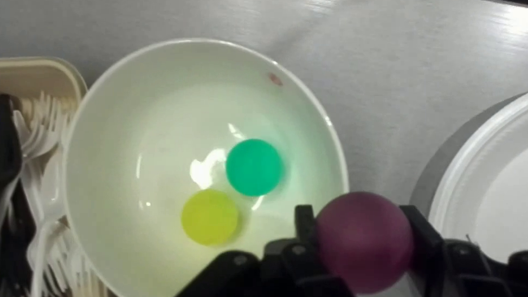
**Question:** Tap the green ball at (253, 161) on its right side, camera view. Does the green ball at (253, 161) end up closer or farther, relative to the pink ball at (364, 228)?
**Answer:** farther

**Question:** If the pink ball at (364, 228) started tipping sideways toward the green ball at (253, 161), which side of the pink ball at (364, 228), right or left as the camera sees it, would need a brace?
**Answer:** left

